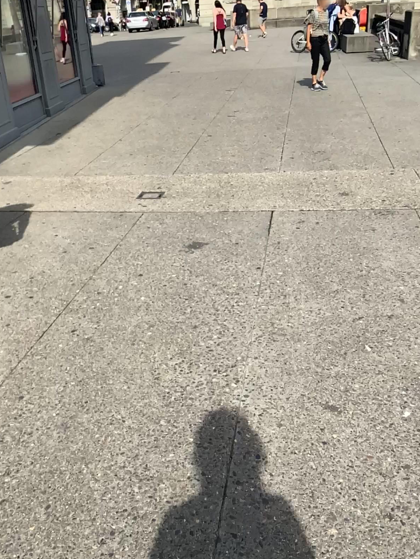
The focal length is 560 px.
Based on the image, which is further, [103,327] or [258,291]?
[258,291]

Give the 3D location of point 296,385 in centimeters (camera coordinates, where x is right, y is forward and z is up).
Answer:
(38, 246, -46)

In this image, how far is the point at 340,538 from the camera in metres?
1.73

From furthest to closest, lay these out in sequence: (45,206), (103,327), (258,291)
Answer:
(45,206) → (258,291) → (103,327)

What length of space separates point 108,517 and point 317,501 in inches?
27.3

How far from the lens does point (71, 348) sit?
2796 mm

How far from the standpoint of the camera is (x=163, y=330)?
2.93 metres

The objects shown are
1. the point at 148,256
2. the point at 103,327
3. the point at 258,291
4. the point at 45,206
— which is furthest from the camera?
the point at 45,206

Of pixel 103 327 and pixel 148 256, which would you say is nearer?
pixel 103 327

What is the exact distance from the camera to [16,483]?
199 centimetres

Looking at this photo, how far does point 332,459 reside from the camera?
204 centimetres

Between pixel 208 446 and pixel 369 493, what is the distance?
0.60m

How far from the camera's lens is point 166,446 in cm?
214

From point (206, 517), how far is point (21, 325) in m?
1.68

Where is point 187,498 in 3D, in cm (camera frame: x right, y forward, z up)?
(-8, 189, -75)

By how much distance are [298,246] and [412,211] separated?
108cm

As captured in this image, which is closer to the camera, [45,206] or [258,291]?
[258,291]

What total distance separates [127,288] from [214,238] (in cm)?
94

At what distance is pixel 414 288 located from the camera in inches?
127

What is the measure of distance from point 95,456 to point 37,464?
0.21 meters

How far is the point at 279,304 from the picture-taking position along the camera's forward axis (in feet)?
10.3

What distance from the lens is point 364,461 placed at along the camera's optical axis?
202cm

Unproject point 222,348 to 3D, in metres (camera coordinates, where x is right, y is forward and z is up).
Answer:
(0.06, 2.75, -0.34)
